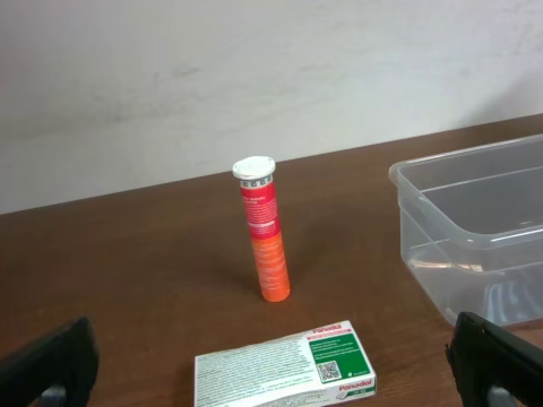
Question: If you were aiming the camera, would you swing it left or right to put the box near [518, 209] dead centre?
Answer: Right.

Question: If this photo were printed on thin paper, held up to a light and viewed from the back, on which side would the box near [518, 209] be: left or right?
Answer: Left.

